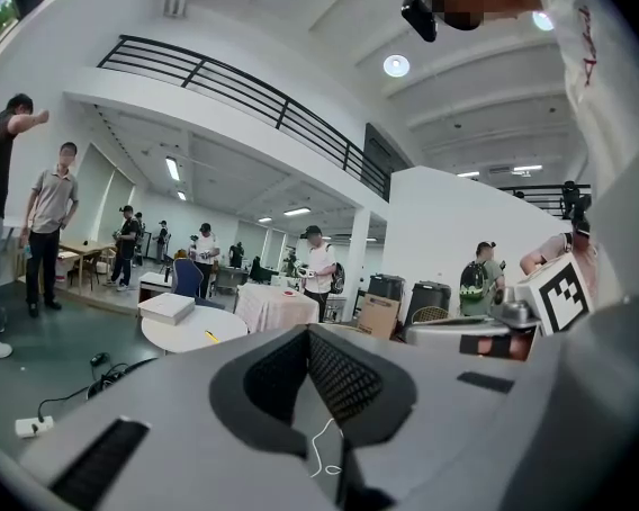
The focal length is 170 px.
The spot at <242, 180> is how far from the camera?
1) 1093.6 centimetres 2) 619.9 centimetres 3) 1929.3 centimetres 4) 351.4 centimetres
4
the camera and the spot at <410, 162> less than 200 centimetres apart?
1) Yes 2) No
2
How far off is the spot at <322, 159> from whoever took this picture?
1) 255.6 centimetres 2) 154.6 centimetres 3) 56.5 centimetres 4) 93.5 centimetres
1
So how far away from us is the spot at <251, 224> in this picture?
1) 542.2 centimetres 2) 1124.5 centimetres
1
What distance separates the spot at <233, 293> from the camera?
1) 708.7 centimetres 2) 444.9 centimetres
2
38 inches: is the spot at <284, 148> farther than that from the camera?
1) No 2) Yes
2
